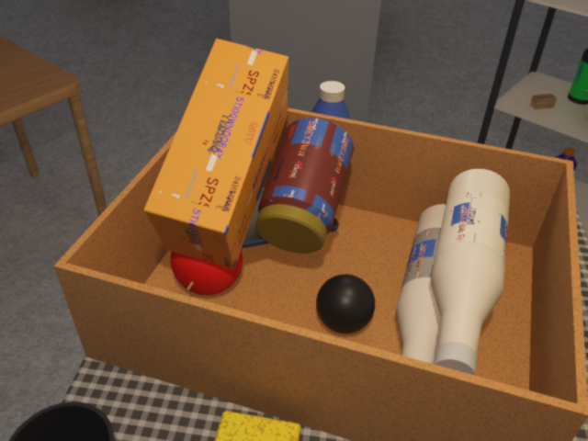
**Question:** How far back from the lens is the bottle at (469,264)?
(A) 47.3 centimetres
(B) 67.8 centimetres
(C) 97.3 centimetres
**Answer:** (A)

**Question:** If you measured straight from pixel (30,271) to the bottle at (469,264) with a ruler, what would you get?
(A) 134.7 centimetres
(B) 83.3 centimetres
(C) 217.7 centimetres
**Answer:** (A)

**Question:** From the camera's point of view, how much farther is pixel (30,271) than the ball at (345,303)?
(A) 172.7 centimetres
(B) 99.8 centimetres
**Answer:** (B)

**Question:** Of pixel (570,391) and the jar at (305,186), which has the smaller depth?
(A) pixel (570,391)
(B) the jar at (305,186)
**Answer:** (A)

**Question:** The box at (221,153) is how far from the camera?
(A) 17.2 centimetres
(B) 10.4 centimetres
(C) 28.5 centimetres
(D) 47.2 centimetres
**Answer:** (D)

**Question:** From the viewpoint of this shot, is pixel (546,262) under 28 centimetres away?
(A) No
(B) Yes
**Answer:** (A)

